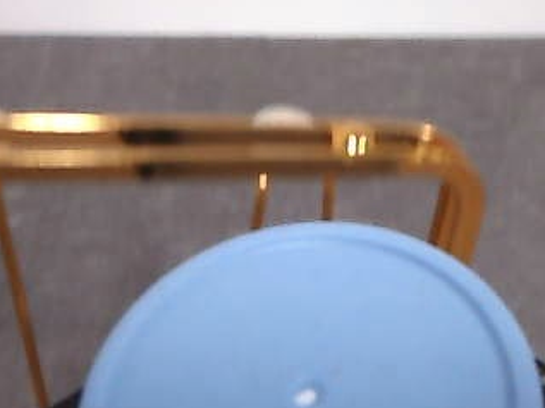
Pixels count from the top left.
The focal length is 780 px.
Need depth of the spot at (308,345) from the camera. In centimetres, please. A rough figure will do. 10 cm.
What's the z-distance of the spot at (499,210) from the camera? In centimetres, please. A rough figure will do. Depth: 45 cm.
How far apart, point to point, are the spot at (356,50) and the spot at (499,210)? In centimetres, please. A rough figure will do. Just about 21 cm.
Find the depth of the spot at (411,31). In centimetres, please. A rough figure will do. The depth is 60 cm.
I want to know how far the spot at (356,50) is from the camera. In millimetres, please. It's 607 mm away.
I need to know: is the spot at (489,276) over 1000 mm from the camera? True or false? false
